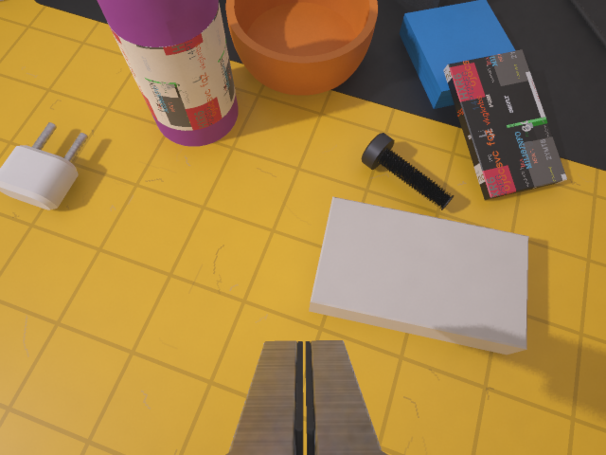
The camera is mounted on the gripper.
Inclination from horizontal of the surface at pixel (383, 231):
0 degrees
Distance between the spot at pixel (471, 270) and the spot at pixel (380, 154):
7 cm
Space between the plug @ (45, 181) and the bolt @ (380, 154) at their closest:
15 cm
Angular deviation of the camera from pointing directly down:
23 degrees
